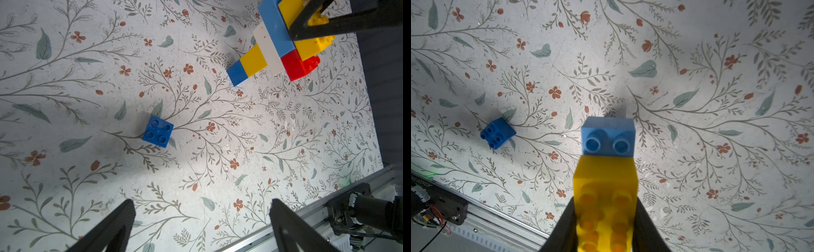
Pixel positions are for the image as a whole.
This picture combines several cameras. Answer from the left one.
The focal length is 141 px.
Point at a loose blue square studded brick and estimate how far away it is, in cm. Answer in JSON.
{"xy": [158, 131], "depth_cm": 18.2}
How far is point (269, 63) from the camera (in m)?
0.19
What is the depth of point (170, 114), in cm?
21.1
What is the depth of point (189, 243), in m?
0.20
